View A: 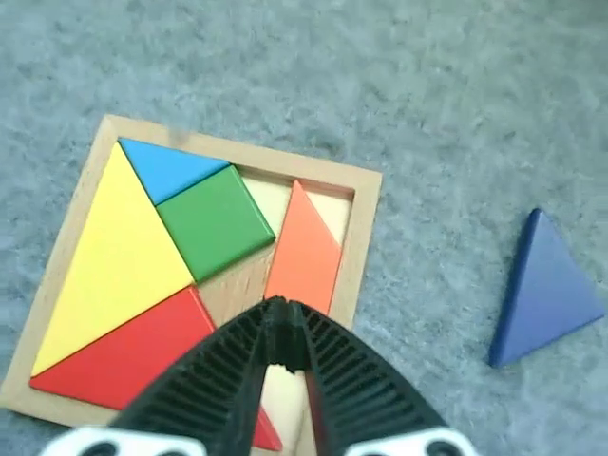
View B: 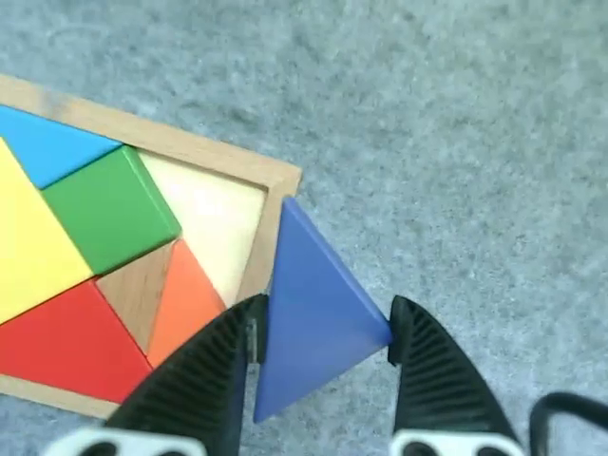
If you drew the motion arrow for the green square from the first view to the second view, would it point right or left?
left
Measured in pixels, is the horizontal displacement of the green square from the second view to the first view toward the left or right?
right
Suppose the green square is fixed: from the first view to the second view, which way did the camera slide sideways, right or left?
right
